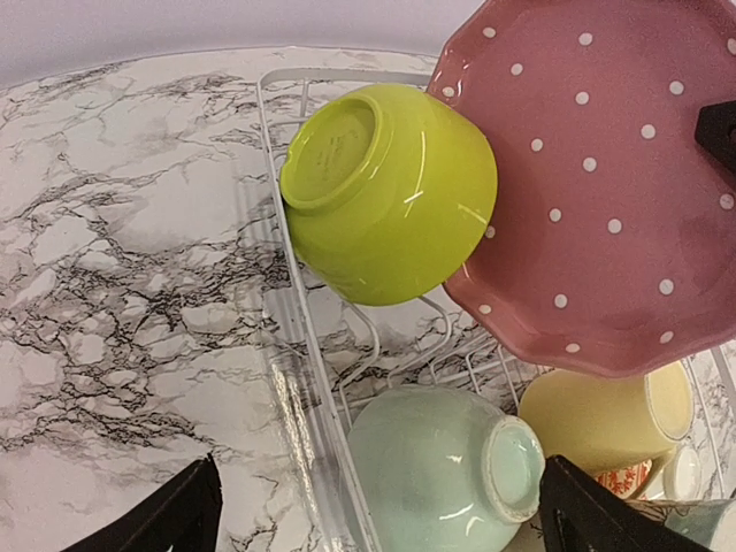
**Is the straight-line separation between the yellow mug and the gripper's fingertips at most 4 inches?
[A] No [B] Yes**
A

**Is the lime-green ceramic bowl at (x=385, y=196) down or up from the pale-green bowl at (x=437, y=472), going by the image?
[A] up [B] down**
A

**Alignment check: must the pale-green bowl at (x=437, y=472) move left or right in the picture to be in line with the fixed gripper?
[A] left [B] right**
A

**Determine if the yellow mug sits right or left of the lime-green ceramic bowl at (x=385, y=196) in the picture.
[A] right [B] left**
A

